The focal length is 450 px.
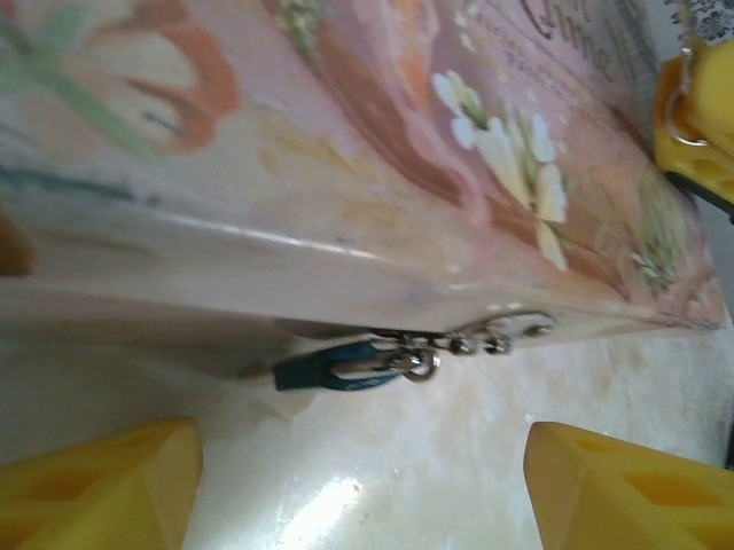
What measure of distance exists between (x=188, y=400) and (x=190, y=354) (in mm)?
12

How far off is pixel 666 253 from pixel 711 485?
6.9 centimetres

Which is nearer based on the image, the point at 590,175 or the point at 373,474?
the point at 590,175

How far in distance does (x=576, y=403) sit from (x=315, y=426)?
172 mm

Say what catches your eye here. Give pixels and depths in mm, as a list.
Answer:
- small metal hasp [497,339]: 82 mm

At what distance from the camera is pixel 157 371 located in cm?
11.1

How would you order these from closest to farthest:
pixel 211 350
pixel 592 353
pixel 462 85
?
pixel 462 85
pixel 211 350
pixel 592 353

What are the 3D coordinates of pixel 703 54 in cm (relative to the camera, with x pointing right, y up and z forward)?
(7.8, 5.1, 10.1)

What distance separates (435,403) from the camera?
173mm

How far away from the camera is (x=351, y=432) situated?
14.5cm

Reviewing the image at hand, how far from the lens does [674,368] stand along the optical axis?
1.208 feet

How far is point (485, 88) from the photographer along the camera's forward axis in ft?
0.246

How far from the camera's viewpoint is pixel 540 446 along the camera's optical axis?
0.087 m

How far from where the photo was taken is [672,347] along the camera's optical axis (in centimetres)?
37.6

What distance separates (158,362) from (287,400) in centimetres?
3.8

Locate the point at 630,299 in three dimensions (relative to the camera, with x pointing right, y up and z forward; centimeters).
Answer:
(5.6, -0.4, 9.3)

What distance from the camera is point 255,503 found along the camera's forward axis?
0.119m

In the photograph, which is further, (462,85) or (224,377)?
(224,377)
